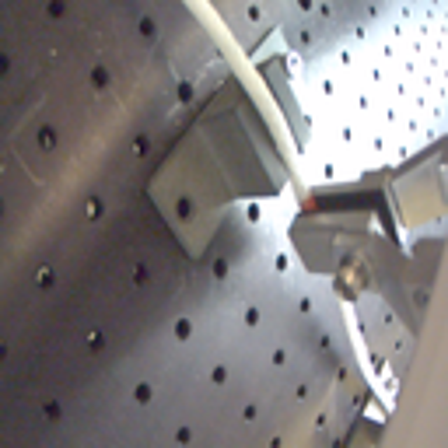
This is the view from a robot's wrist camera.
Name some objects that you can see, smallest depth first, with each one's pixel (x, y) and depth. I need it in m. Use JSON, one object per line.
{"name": "white cable", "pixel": [246, 75], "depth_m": 0.115}
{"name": "grey metal bracket", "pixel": [229, 155], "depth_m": 0.138}

